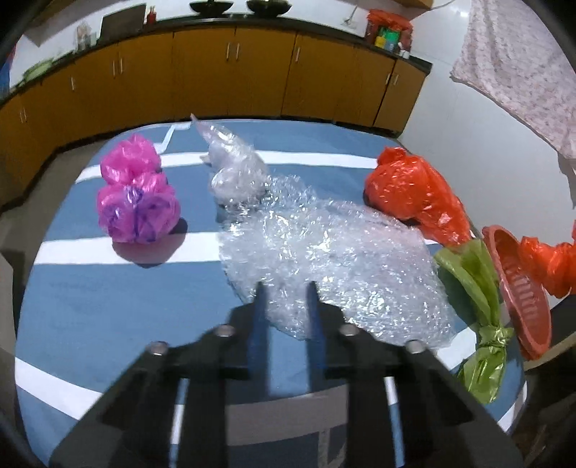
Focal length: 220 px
Operator: what depth is the blue-and-white striped cloth located at <107, 309> at
A rough figure will do.
Robot: Measured from the camera, the blue-and-white striped cloth located at <107, 309> is 11cm away.
Operator: I need to know which of the orange bag located at <413, 190> and point <287, 260> is farther from the camera.
Robot: Looking at the orange bag located at <413, 190> and point <287, 260>, the one further back is the orange bag located at <413, 190>.
Operator: closer one? point <106, 178> / point <405, 351>
Robot: Checking point <106, 178> against point <405, 351>, the one with less depth is point <405, 351>.
Operator: point <155, 68> vs point <434, 322>, which is further away
Robot: Of the two, point <155, 68> and point <434, 322>, the farther is point <155, 68>.
Operator: Roughly how much farther back than point <360, 308> is point <414, 76>? A rough figure will do.
Robot: In this image, point <414, 76> is behind point <360, 308> by roughly 110cm.
